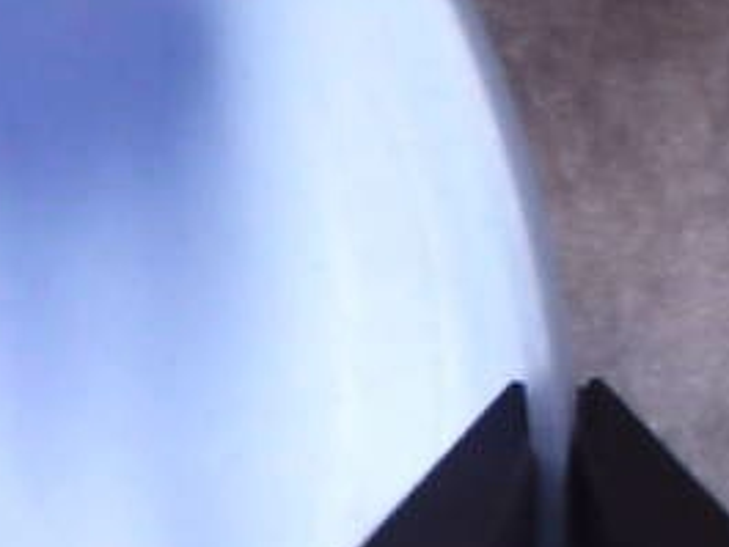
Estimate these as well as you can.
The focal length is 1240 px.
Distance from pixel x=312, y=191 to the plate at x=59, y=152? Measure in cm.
4.9 cm
